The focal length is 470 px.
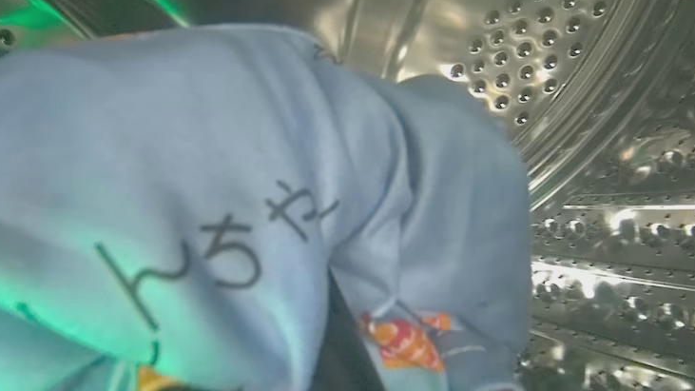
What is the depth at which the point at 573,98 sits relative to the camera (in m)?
0.31

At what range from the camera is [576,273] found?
299 mm

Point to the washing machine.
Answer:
(673, 113)

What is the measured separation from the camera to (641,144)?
0.29 meters

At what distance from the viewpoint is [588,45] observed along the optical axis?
294 mm

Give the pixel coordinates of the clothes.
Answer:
[149, 209]

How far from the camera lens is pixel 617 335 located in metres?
0.27

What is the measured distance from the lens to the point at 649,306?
0.26 meters

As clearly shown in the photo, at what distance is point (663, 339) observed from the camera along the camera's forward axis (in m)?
0.25

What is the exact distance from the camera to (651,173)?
0.929 ft
